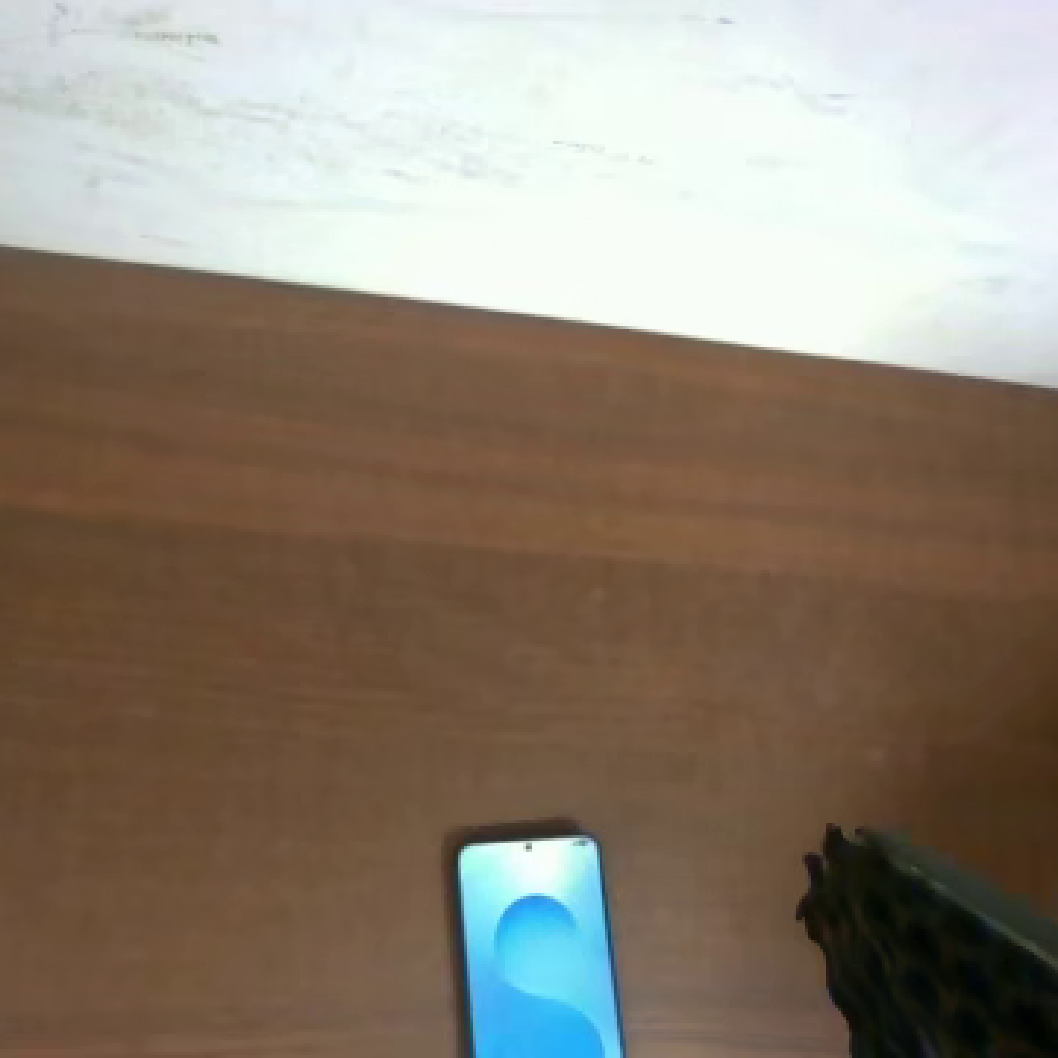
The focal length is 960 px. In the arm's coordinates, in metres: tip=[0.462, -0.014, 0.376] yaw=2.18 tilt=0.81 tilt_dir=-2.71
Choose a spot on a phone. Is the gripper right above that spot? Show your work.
Phone: at (533, 909)
Going straight down, the gripper lands at: (234, 867)
Offset right in the image ≈ 0.146 m
Offset up in the image ≈ -0.019 m
Image right, in the arm's axes = (cos(yaw), sin(yaw)) = (cos(2.18), sin(2.18)) = (-0.572, 0.820)
Image up, in the arm's axes = (-sin(yaw), cos(yaw)) = (-0.820, -0.572)
Move = offset right × image right + offset up × image up = 0.146 × (-0.572, 0.820) + (-0.019) × (-0.820, -0.572) = (-0.068, 0.131) m
Target = tip + move = (0.462, -0.014) + (-0.068, 0.131) = (0.394, 0.117) m
Distance to move = √((-0.068)² + 0.131²) = 0.148 m
Lined up (within 0.02 m)? 0.148 ≥ 0.02, so no
